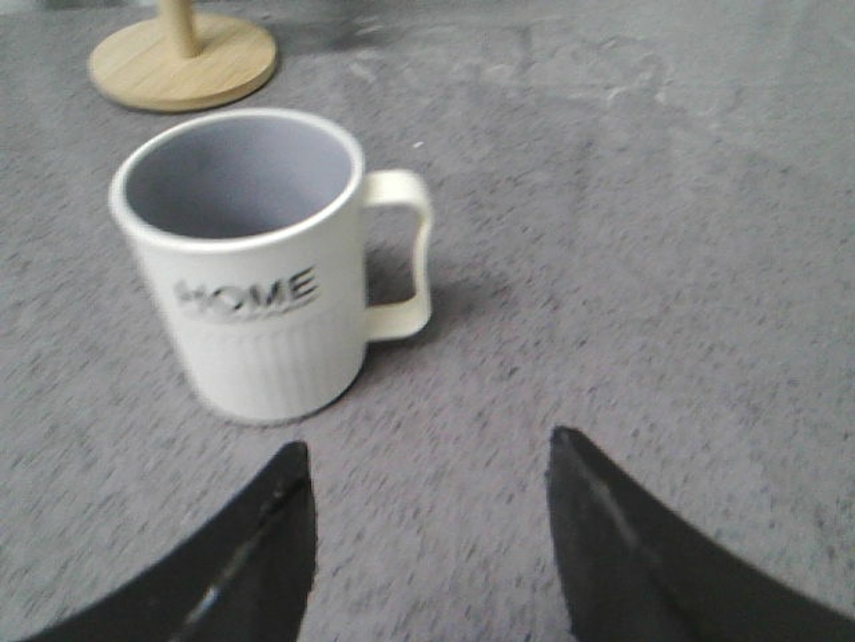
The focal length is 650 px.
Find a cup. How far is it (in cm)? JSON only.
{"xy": [238, 206], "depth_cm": 26.3}
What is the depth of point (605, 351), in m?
0.288
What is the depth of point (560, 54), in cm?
50.4
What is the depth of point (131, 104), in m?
0.440
